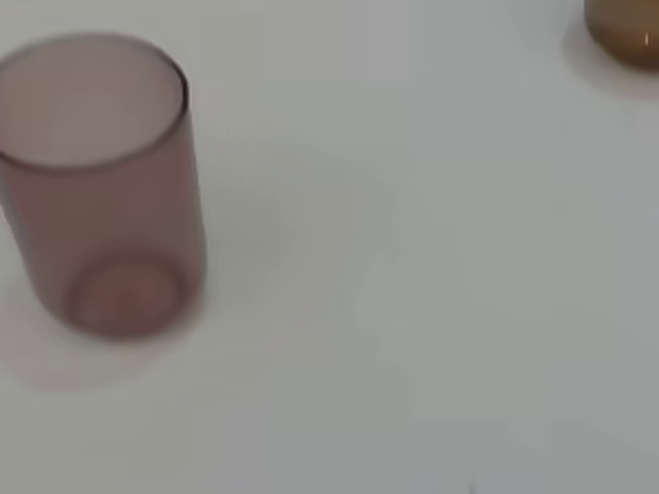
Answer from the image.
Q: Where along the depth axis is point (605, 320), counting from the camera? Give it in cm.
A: approx. 48.3 cm
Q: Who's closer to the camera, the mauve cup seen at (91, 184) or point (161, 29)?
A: the mauve cup seen at (91, 184)
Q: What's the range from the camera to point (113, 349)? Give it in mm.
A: approx. 482 mm
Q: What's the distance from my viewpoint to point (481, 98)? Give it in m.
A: approx. 0.575 m
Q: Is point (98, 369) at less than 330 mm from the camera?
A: no
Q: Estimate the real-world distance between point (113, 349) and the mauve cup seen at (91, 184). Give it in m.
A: approx. 0.086 m
